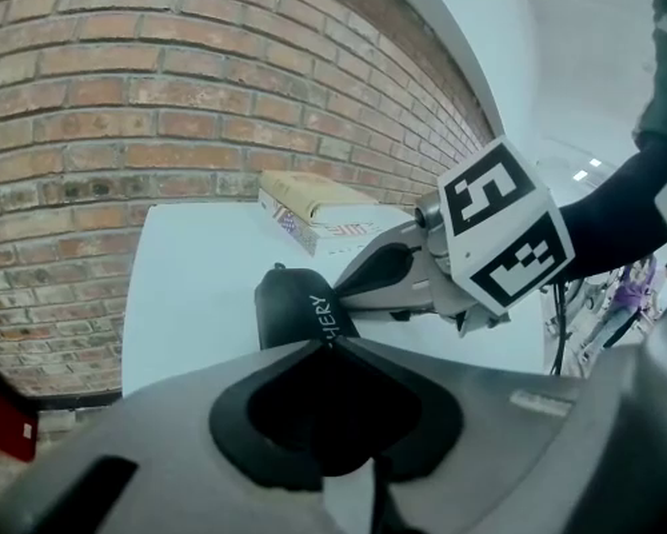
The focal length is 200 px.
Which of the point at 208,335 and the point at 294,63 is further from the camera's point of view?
the point at 294,63

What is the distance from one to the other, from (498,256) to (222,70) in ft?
1.58

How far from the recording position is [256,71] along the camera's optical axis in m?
0.27

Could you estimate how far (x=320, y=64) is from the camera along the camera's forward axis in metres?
0.33

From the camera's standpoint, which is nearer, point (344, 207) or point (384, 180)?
point (344, 207)

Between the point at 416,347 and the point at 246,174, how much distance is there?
448mm

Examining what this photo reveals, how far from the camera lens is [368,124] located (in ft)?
1.67

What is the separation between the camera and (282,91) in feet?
1.07

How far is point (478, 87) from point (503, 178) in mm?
1124

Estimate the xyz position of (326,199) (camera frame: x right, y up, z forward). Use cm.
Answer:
(-1.1, 10.8, 31.1)

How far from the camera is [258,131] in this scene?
35.3cm

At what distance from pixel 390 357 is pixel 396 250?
122 millimetres

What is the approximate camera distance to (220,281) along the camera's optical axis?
213mm

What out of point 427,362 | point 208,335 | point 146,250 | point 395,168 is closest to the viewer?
point 427,362

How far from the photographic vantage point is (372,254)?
0.20m

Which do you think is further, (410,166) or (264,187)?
(410,166)

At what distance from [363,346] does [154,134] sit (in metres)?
0.45

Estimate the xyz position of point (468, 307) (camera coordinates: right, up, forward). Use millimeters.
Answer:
(85, -27, 115)

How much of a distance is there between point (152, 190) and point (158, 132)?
111 mm

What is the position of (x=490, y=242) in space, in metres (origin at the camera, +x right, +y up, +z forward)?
(0.077, 0.010, 0.085)

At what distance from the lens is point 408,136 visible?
64.1cm

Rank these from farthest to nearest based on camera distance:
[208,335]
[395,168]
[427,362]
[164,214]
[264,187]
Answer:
[395,168] > [264,187] > [164,214] > [208,335] > [427,362]

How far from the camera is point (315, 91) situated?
1.202ft
